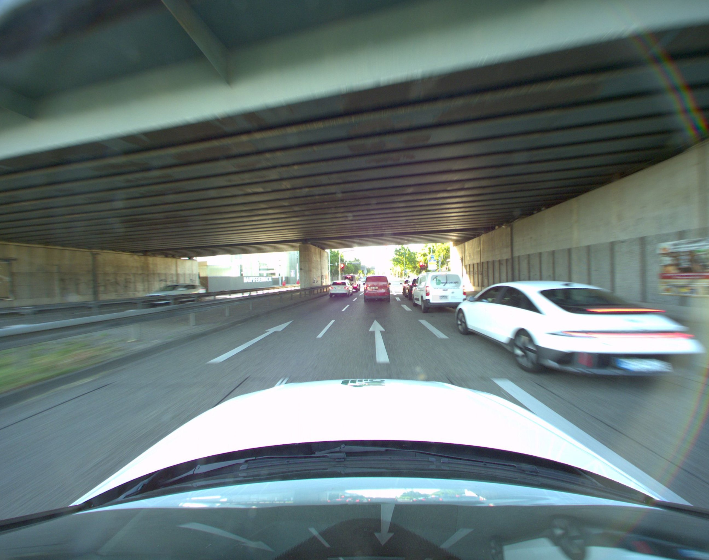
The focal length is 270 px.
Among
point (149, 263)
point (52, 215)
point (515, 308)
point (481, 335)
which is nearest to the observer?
point (515, 308)

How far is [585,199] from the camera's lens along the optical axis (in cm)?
1050

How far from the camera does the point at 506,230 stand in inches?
677

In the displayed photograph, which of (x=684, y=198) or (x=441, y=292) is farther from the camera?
(x=441, y=292)

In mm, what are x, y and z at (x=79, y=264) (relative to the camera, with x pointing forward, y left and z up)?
(23209, 24512, 1235)

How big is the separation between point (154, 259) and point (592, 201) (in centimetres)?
3882

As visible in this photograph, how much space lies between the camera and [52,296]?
2126cm

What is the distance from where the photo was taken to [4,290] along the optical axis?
18.6m

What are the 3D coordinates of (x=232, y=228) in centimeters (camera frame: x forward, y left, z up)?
(1770, 850, 330)

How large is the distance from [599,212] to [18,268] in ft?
115

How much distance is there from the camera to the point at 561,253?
11988 millimetres

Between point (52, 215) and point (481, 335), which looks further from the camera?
point (52, 215)

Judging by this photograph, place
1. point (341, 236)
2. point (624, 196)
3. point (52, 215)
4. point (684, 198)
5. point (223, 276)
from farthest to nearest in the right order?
point (223, 276) → point (341, 236) → point (52, 215) → point (624, 196) → point (684, 198)

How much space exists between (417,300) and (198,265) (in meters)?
39.7

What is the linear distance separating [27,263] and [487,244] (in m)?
34.7

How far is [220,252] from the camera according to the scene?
32.9m

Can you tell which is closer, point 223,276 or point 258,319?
point 258,319

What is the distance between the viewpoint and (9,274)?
18818 millimetres

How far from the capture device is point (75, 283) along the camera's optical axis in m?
22.9

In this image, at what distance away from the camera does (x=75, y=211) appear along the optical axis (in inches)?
487

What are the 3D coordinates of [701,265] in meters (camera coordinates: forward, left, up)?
(6.69, -8.64, 0.32)

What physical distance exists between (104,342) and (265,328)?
3.79 metres

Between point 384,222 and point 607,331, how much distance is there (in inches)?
576
